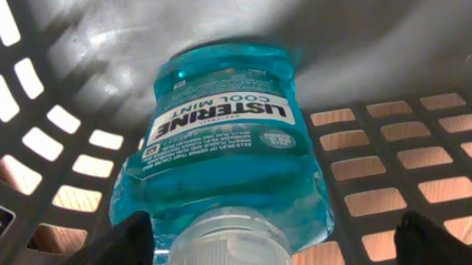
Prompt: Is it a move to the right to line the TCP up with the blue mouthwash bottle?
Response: no

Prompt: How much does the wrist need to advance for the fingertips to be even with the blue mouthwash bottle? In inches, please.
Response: 0.8 inches

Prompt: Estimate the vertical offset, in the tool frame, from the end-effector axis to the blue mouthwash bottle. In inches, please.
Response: up: 0.4 inches

